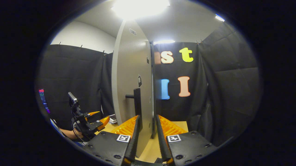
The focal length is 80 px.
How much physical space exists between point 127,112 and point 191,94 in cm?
97.9

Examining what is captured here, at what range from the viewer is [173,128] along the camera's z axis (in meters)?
0.085

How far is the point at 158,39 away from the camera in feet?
5.108

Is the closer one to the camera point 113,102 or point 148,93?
point 113,102

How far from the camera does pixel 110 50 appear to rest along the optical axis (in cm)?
201.5

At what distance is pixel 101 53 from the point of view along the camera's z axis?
1.298m

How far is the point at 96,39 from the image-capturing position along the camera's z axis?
1393 mm

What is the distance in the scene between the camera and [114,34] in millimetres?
1852

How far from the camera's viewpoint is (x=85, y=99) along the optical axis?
1.101 meters

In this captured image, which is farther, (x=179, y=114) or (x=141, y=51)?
(x=179, y=114)

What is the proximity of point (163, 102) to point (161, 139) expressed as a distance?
96.6 cm

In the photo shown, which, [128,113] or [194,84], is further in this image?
[194,84]

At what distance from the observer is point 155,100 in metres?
0.476

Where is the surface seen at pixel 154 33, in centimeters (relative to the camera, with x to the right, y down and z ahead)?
(14.4, -139.7, 137.0)

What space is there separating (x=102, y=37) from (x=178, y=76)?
102.41 inches

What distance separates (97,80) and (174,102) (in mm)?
1437

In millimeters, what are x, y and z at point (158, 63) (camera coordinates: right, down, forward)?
(86, -206, 608)
